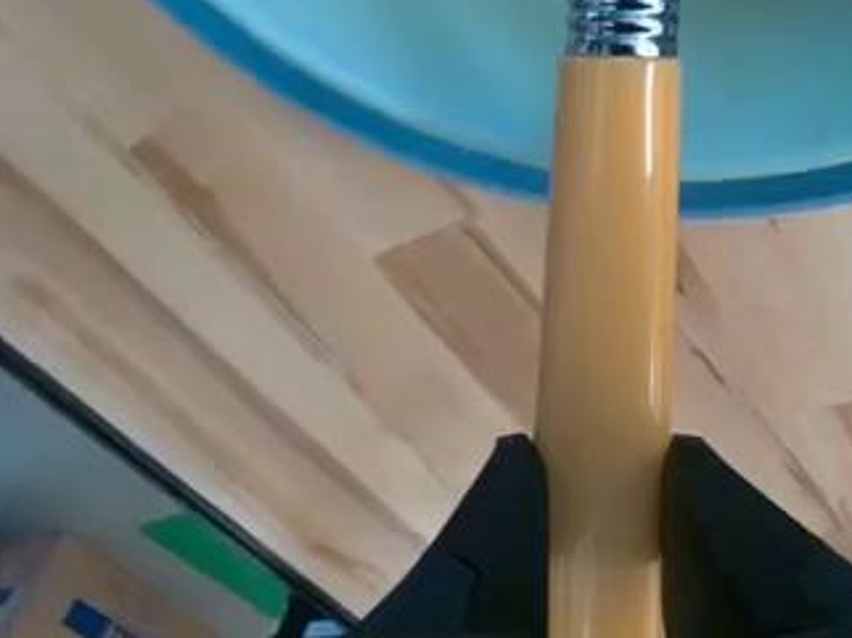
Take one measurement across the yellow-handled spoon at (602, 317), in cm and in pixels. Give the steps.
Physical span ≈ 1.4 cm
Edge pixels: (545, 315), (672, 321)
Apparent span = √((672 - 545)² + (321 - 315)²) = 127 px
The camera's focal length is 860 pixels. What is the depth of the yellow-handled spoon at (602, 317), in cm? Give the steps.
Depth = focal length · physical span / apparent span = 860 · 1.4 / 127 = 9.5 cm
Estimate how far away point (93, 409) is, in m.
0.355
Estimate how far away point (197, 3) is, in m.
0.163
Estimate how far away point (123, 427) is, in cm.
35.9
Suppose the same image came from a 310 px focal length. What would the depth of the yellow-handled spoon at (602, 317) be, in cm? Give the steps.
Depth = focal length · physical span / apparent span = 310 · 1.4 / 127 = 3.4 cm
